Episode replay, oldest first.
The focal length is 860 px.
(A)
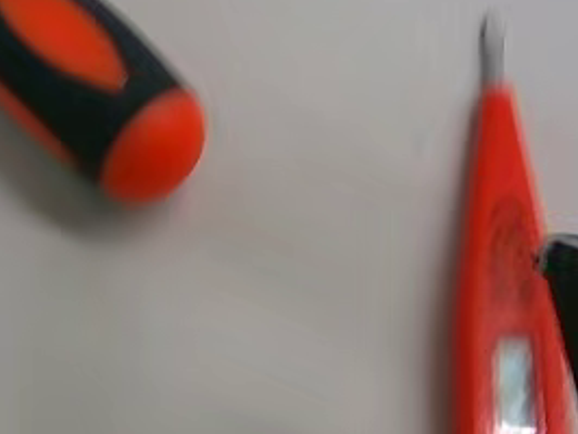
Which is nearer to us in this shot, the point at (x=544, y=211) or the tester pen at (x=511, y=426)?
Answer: The tester pen at (x=511, y=426)
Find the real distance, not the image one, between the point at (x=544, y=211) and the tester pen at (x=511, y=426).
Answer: About 45 millimetres
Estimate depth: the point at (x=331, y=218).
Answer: About 167 millimetres
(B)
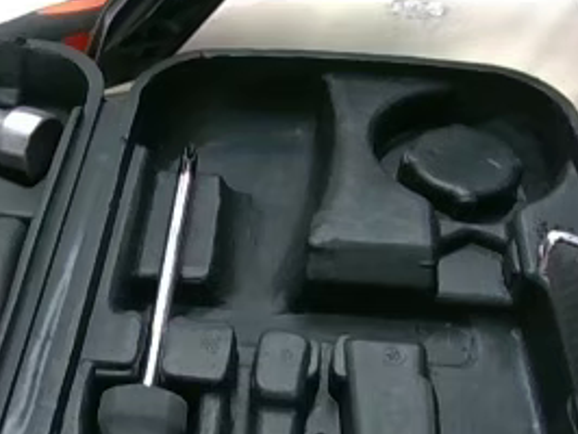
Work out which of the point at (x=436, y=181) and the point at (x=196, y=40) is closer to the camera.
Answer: The point at (x=436, y=181)
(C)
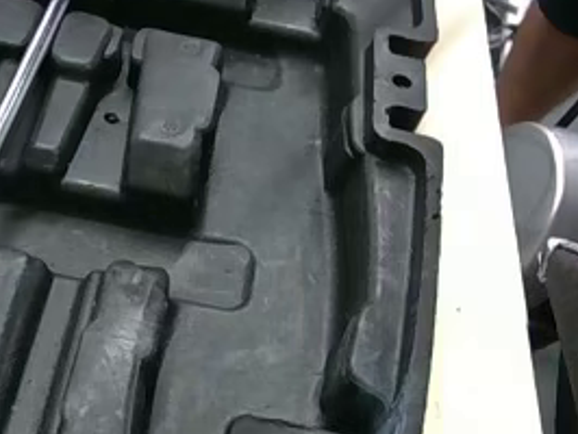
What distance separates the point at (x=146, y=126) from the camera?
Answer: About 207 millimetres
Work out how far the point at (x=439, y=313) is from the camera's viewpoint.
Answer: About 224 millimetres
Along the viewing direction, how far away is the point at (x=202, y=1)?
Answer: About 251 millimetres
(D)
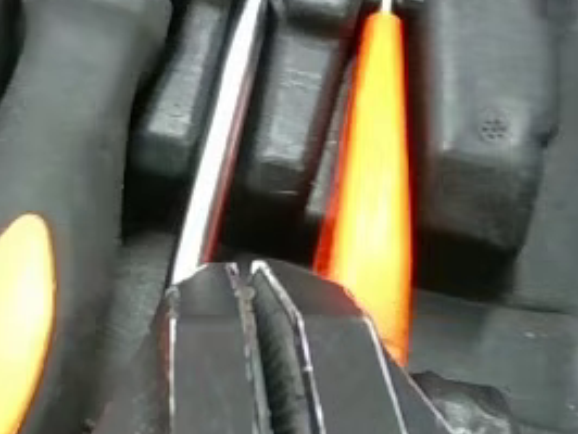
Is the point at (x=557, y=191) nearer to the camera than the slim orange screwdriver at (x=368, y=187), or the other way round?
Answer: The slim orange screwdriver at (x=368, y=187)
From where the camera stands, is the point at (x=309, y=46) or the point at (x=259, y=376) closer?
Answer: The point at (x=259, y=376)
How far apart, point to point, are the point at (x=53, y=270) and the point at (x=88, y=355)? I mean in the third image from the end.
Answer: About 27 millimetres
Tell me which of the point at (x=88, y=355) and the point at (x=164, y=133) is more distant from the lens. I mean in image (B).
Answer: The point at (x=164, y=133)
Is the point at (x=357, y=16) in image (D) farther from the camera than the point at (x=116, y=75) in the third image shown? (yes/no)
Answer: No
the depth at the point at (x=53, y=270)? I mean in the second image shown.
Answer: About 217 millimetres
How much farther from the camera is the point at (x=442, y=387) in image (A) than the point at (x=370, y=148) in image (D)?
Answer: 35 millimetres
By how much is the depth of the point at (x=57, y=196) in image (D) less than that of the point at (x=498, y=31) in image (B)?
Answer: 293 millimetres
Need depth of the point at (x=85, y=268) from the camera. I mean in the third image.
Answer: About 200 millimetres
